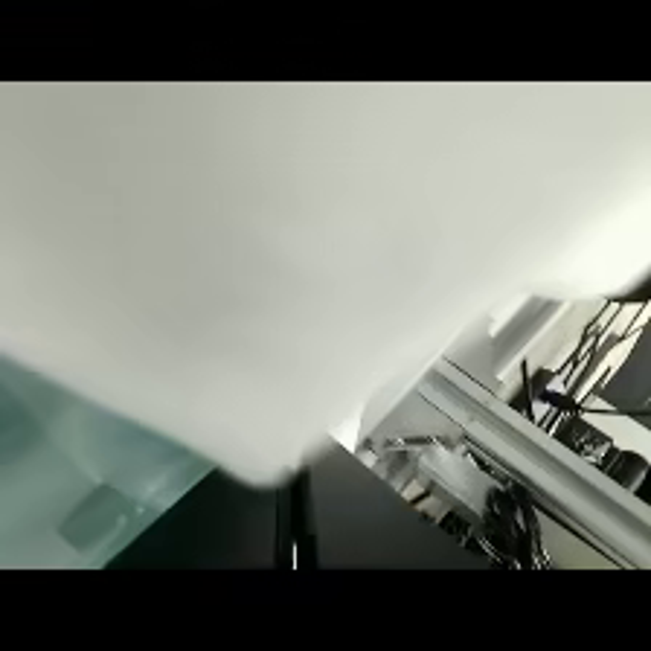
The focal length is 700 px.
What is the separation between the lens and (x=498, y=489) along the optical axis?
11.56 inches

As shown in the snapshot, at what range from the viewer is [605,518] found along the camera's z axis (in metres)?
0.254

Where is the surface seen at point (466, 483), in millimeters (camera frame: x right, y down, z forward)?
(71, 64, 302)

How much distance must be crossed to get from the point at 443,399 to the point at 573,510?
6.7 cm

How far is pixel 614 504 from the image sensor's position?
255mm

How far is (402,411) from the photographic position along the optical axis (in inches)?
11.92

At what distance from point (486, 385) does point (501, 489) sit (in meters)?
0.044

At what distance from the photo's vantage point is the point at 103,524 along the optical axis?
0.692ft

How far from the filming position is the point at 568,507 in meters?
0.261

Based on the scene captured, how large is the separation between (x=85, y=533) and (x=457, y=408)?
159 millimetres

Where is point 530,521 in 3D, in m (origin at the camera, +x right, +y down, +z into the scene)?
(0.092, 0.075, 0.283)

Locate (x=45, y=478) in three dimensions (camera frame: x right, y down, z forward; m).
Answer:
(-0.065, 0.036, 0.175)

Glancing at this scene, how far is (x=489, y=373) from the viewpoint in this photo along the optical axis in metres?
0.299

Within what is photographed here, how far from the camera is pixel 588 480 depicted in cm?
26.1

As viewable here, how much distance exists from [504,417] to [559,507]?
41 millimetres

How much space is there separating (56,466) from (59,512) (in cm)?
2.1

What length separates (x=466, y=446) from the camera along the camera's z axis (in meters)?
0.296
